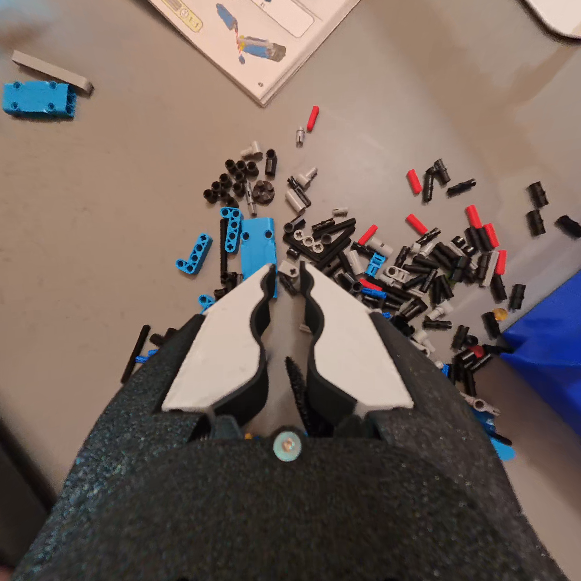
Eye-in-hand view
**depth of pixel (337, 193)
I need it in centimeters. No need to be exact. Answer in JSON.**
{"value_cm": 17}

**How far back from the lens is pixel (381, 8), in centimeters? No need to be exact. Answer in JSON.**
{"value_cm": 17}

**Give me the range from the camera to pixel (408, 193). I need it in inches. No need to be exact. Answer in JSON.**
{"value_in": 7}

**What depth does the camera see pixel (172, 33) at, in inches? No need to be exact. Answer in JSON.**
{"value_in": 7}

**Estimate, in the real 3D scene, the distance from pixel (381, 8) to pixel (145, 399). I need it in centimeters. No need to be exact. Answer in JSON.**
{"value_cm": 27}

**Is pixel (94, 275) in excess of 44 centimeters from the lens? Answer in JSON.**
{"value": false}

